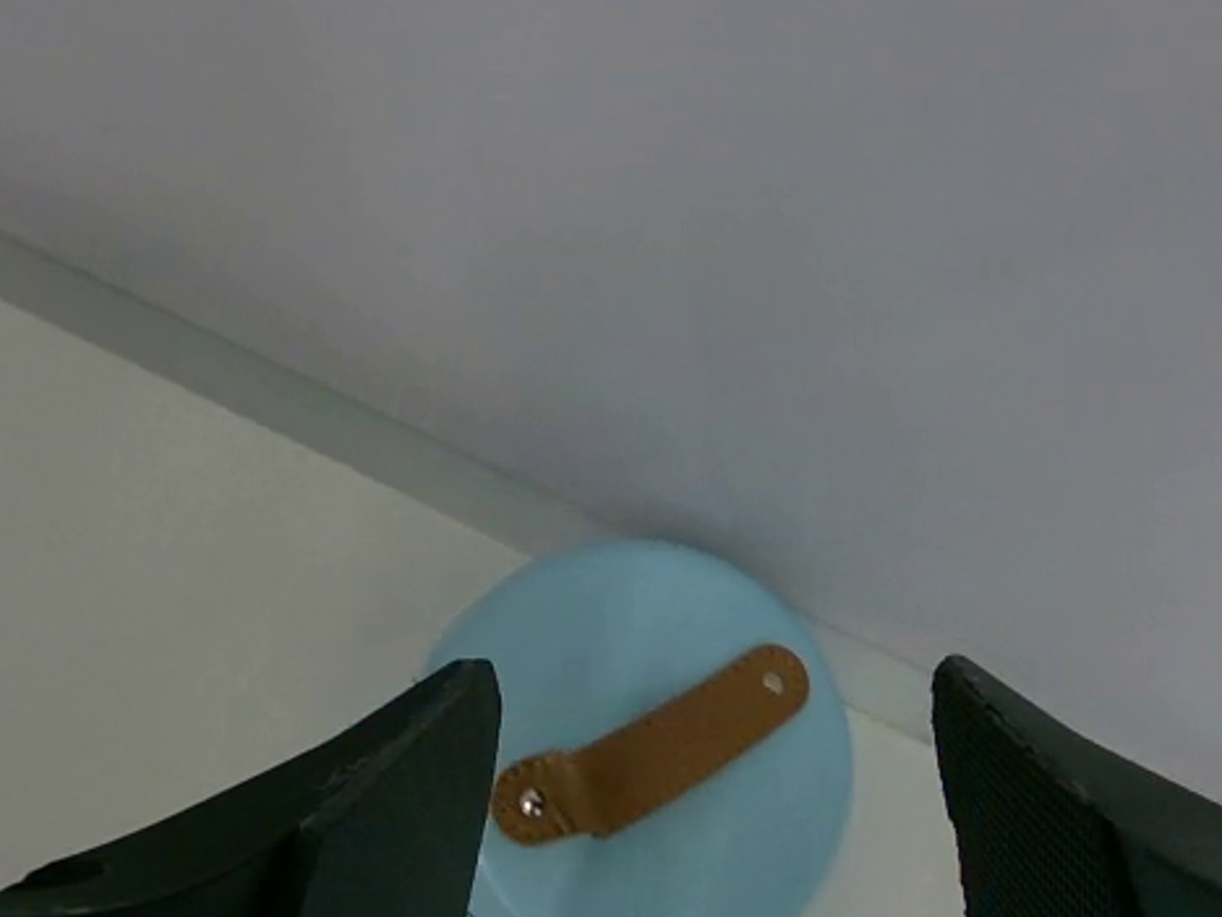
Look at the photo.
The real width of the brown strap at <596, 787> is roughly 19 millimeters.
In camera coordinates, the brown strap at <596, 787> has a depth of 218 millimeters.
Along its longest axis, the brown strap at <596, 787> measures 79 millimeters.
